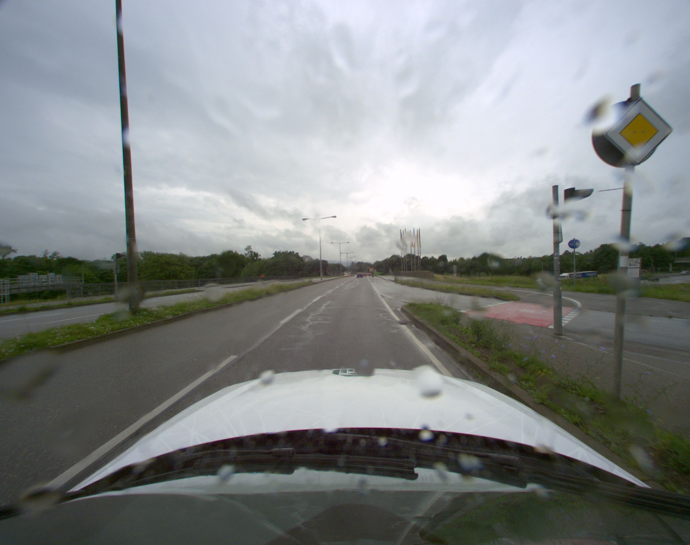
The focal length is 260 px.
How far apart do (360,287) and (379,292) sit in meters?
6.04

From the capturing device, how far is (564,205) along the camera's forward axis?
6.07 m

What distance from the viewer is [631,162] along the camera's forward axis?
7.66ft

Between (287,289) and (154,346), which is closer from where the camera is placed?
(154,346)

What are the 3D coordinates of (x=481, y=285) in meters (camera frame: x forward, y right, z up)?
(21.75, 11.06, -1.20)

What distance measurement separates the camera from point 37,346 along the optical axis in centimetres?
482

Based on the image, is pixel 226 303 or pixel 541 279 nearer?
pixel 226 303

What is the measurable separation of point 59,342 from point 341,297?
11477mm

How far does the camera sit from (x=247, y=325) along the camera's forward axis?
7.30 metres

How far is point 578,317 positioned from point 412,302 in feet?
18.2

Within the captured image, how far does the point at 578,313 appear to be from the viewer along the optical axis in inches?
388

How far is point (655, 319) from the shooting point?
848 cm

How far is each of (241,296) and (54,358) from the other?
916 cm

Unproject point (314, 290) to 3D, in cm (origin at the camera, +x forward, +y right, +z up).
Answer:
(2051, -282, -157)

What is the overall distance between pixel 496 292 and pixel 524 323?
9.53 metres

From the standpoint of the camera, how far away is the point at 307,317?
27.7ft

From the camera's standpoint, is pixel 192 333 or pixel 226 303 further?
pixel 226 303

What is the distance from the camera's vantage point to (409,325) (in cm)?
705

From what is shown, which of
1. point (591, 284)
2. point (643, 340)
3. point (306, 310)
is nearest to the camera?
point (643, 340)

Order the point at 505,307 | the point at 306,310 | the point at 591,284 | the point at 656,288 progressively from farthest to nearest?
1. the point at 591,284
2. the point at 656,288
3. the point at 505,307
4. the point at 306,310

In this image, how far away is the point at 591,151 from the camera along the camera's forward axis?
8.05 ft

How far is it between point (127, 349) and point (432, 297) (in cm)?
905

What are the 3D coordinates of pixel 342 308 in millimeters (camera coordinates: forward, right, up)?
(10465, -306, -1508)
